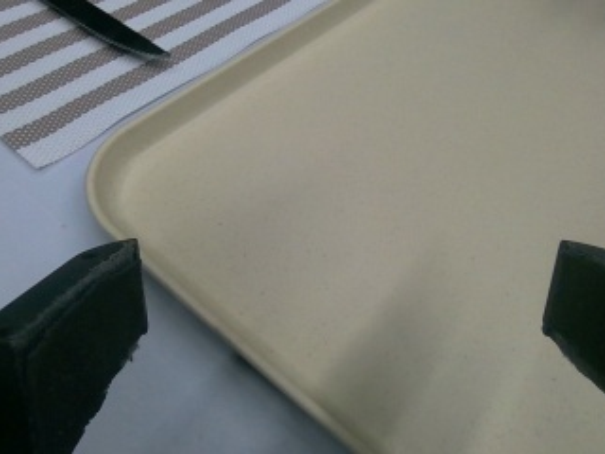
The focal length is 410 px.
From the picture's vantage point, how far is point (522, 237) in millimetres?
169

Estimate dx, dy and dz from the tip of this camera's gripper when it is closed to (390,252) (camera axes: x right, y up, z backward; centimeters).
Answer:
(2.3, -0.2, -4.4)

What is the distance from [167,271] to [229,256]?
0.022 metres

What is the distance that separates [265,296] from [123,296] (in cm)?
6.7

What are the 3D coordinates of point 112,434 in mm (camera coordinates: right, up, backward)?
(-55, -60, -118)

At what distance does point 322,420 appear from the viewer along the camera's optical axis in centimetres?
11.2

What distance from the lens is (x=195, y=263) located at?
0.146 metres

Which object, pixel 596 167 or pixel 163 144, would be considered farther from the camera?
pixel 596 167

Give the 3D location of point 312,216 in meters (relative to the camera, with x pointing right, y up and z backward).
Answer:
(0.004, 0.004, -0.162)

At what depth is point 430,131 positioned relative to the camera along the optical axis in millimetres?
196

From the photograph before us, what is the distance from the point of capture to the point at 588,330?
75 mm

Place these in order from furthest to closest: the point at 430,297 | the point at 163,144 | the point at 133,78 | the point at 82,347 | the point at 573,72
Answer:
1. the point at 573,72
2. the point at 133,78
3. the point at 163,144
4. the point at 430,297
5. the point at 82,347

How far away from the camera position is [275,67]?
20.6 cm

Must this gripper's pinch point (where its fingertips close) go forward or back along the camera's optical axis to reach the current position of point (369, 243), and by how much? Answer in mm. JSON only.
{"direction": "forward", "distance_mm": 46}

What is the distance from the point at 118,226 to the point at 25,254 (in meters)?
0.033

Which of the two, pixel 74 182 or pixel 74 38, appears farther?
pixel 74 38

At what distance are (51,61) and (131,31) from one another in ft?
0.132

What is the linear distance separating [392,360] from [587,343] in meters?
0.068

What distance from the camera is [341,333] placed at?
139 mm

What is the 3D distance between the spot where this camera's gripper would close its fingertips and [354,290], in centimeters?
3.8

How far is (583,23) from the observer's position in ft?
0.897

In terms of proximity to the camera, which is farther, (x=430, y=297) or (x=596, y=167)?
(x=596, y=167)

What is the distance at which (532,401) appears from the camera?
0.438 ft

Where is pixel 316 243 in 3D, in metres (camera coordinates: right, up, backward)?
(0.005, -0.006, -0.156)

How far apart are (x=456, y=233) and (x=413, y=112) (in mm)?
70

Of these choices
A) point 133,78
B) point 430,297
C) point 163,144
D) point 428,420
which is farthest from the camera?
point 133,78

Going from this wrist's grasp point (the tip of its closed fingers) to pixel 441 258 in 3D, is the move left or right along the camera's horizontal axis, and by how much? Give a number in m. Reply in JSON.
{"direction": "right", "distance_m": 0.043}
